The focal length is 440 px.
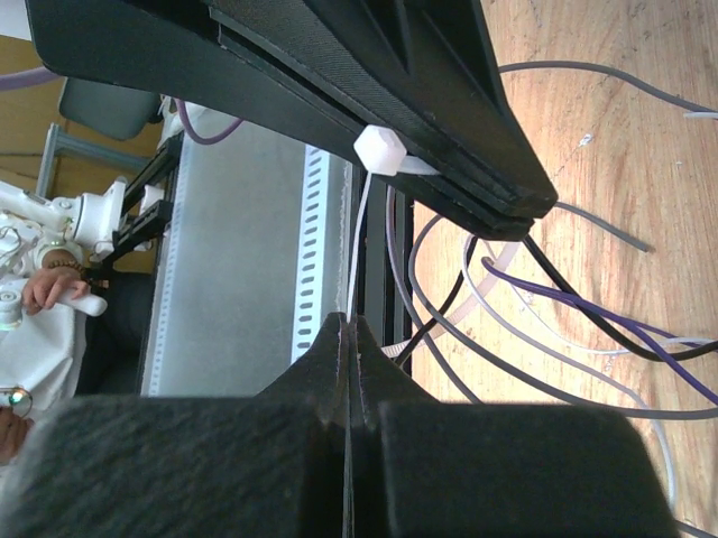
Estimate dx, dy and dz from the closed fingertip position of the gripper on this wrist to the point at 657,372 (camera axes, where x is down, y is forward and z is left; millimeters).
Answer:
(23, 29, -127)

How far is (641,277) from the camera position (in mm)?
189

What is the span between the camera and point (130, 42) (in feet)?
0.32

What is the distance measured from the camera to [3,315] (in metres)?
0.80

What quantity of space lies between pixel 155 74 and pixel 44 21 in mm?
24

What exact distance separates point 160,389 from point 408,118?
62.2 cm

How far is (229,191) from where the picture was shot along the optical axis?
555 millimetres

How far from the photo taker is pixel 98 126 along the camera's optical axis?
153.4cm

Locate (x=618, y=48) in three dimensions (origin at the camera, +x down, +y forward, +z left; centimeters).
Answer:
(-11.0, 21.4, -12.7)

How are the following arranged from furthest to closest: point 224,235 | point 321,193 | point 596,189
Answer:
point 224,235, point 321,193, point 596,189

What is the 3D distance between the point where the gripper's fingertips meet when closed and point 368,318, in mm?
164

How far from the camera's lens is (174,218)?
70.6 centimetres

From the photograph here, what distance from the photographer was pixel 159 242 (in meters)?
0.75

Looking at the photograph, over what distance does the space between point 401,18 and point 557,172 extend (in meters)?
0.16

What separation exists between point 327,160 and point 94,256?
80.9 centimetres

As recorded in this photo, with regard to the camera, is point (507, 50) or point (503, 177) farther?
point (507, 50)

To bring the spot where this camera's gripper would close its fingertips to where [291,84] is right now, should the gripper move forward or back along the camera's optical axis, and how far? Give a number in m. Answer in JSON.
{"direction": "back", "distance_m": 0.054}

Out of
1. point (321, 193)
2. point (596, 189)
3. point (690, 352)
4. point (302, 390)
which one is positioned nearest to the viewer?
point (302, 390)

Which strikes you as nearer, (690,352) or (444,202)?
(444,202)

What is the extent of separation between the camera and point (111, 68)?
103 mm

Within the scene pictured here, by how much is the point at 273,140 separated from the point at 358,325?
1.318 feet

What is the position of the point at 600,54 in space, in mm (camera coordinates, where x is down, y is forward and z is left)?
(-110, 221, -121)

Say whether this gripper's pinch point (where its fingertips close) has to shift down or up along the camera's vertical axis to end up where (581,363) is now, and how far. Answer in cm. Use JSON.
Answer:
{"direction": "down", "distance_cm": 2.4}

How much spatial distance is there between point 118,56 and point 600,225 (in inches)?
7.88

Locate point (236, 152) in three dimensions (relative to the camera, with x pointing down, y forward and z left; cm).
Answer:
(-15.2, 56.4, 16.1)

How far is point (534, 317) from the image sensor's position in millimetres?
223

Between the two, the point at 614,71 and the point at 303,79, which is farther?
the point at 614,71
